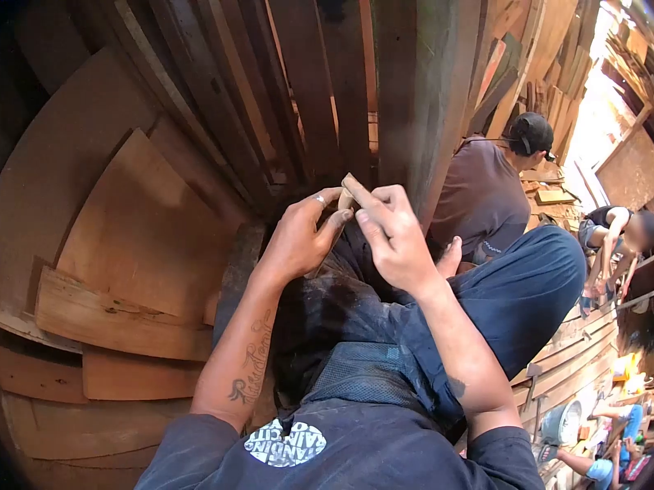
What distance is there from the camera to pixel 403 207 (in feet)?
1.02

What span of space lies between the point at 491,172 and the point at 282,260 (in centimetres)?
79.5

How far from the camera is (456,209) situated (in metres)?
0.80

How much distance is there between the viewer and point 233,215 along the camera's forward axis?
83.0 centimetres

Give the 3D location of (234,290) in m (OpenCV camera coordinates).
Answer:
(-0.146, 0.071, 0.371)

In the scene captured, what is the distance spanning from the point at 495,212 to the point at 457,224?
0.15 metres

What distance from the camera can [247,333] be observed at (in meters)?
0.28

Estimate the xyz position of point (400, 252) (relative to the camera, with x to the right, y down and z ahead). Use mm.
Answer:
(87, 9, 289)

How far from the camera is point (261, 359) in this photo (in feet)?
0.97

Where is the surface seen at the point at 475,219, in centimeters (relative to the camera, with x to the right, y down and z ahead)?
(51.8, -9.0, 76.6)

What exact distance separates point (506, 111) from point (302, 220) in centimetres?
183.3

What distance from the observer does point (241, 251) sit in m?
0.41

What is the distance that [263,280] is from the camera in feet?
0.95

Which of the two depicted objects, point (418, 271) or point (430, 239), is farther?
point (430, 239)

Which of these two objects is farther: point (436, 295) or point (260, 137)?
point (260, 137)

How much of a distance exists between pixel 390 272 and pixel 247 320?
0.18 m

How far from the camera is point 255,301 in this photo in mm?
282

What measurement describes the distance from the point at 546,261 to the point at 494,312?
4.13 inches

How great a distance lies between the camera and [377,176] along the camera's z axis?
3.469 feet

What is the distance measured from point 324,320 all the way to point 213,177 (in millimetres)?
548
